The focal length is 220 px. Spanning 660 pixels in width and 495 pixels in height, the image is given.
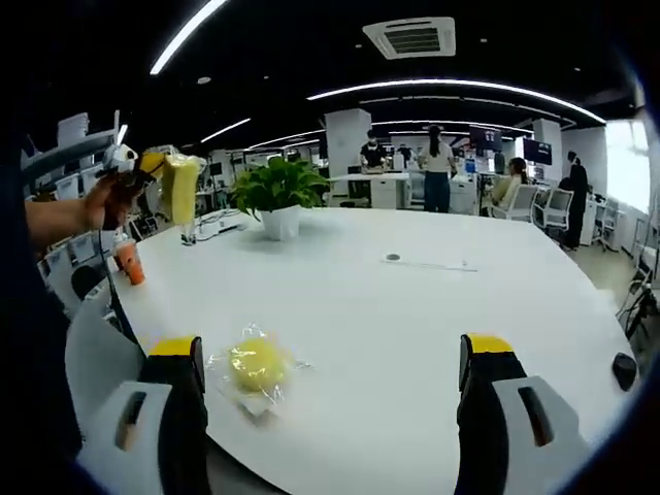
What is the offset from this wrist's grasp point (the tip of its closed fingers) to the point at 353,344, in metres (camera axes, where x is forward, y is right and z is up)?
(0.201, 0.024, -0.110)

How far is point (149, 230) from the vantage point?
3.73 m

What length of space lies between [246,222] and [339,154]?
4.55 meters

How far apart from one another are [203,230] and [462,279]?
1298 mm

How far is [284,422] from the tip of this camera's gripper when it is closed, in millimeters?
193

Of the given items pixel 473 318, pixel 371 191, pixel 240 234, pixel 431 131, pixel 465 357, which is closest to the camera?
pixel 465 357

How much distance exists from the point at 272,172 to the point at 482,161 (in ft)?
10.51

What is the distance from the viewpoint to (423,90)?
11.132 ft

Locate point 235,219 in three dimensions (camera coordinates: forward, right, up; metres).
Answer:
(1.356, -0.643, 0.168)

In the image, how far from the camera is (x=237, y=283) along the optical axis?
1.826 feet

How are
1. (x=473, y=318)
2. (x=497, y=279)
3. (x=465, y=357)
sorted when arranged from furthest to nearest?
(x=497, y=279) → (x=473, y=318) → (x=465, y=357)

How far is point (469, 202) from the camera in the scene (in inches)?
103.98

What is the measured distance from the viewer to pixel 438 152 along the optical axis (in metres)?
2.36

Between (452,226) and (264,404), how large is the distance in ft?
3.22

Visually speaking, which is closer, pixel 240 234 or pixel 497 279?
pixel 497 279

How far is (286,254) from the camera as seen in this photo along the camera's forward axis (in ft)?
2.40

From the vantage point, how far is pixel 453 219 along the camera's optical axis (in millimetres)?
1012

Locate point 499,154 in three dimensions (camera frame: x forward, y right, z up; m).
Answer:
(2.319, 2.510, 1.344)

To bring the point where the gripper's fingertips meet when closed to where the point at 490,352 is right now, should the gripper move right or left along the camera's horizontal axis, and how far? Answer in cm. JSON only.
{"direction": "right", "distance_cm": 6.1}

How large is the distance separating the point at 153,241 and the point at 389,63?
12.780 feet

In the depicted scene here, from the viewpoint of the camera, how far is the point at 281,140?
549.3cm

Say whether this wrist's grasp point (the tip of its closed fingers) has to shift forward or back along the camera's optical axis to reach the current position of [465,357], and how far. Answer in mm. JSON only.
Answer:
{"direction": "back", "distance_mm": 49}

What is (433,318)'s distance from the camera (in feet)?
1.19

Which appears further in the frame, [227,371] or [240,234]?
[240,234]

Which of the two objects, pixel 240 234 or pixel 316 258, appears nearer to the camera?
pixel 316 258

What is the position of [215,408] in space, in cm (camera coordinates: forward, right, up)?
(20.2, -16.1, -22.8)

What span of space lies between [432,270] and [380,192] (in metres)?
2.79
